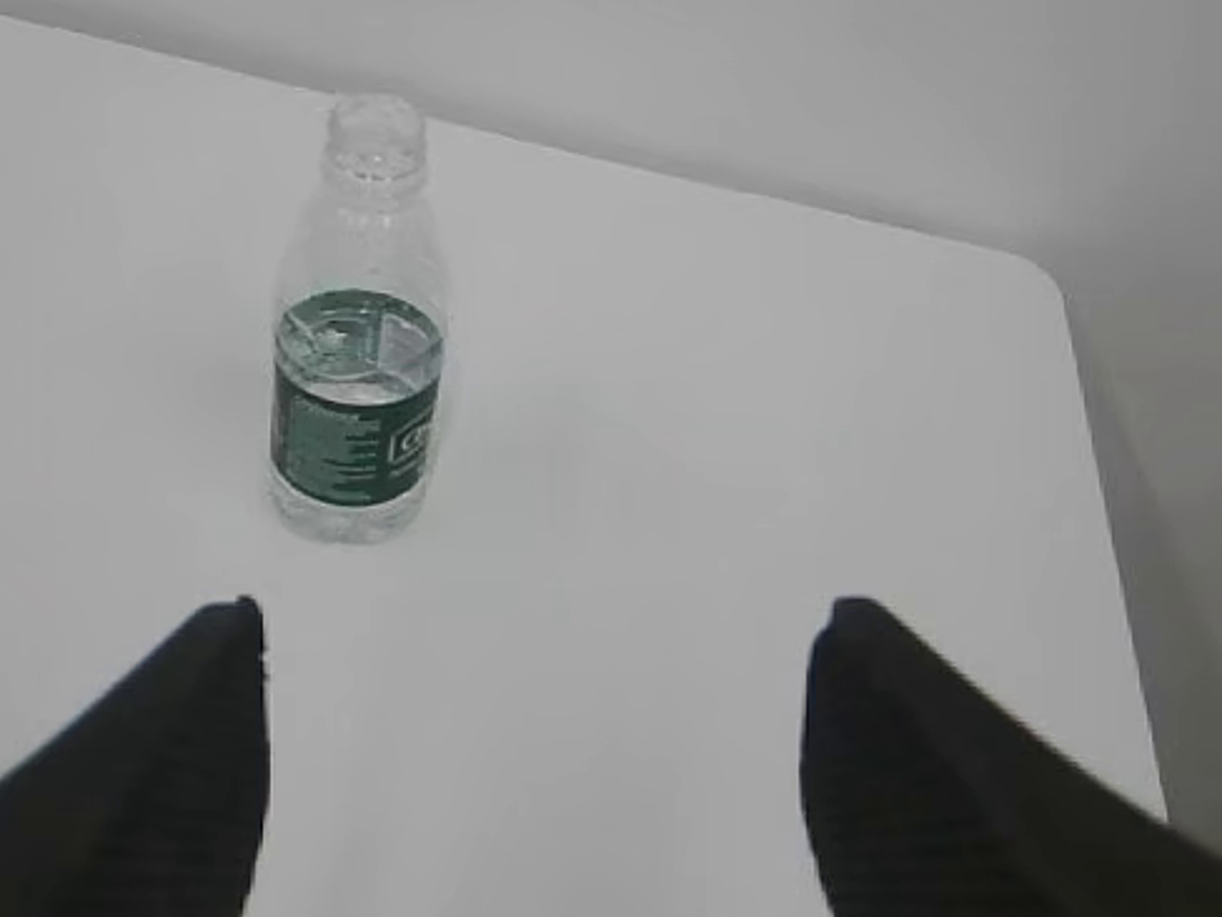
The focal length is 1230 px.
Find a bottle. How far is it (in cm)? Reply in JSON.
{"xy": [361, 314], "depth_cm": 39.5}
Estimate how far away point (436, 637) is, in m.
0.45
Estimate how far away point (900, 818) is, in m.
0.10
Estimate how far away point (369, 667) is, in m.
0.43
